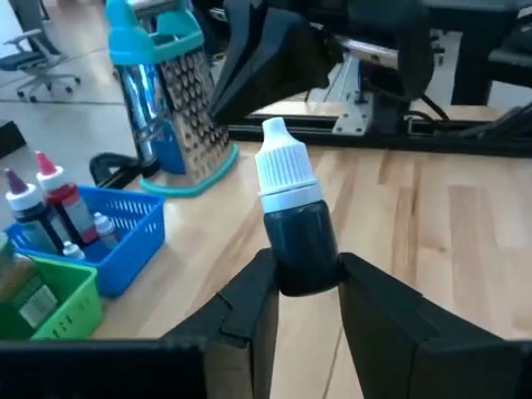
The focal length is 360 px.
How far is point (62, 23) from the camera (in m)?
4.949
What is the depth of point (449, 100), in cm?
79.5
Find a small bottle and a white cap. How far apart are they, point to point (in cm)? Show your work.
Small bottle: pixel (103, 223), depth ≈ 39.9 cm
White cap: pixel (288, 182), depth ≈ 9.3 cm
Difference across the image ≈ 19.7 cm
Depth difference = 39.9 − 9.3 = 30.6 cm
Straight-line distance = √(difference across the image² + depth difference²) = √(19.7² + 30.6²) = 36.4 cm
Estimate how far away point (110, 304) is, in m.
0.355
